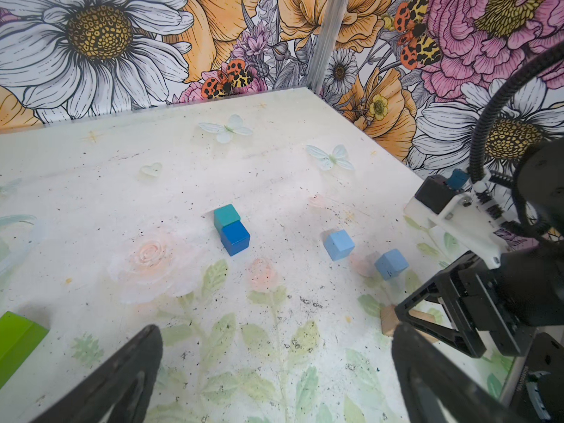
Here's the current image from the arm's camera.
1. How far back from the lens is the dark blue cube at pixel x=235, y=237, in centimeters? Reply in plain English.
It's roughly 32.8cm from the lens.
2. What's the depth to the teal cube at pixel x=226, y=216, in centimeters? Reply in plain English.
34.6cm or so.
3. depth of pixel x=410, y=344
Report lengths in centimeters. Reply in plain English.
Depth: 8.7cm.
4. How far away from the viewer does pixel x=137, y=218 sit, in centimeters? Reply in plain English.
Its depth is about 34.8cm.
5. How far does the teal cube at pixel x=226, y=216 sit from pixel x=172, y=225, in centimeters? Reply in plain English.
Roughly 8.3cm.
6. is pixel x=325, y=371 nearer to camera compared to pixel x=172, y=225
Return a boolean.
True
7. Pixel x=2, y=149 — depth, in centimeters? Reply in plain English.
Around 37.0cm.
